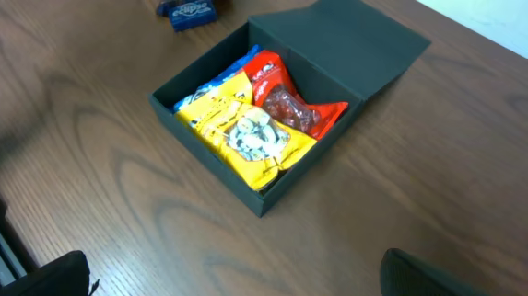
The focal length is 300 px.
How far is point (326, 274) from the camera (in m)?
0.358
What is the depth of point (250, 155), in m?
0.353
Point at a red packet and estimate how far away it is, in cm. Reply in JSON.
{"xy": [311, 119], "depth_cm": 36.9}
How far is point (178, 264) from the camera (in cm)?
36.8
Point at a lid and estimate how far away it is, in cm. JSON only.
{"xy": [363, 49], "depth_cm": 48.0}
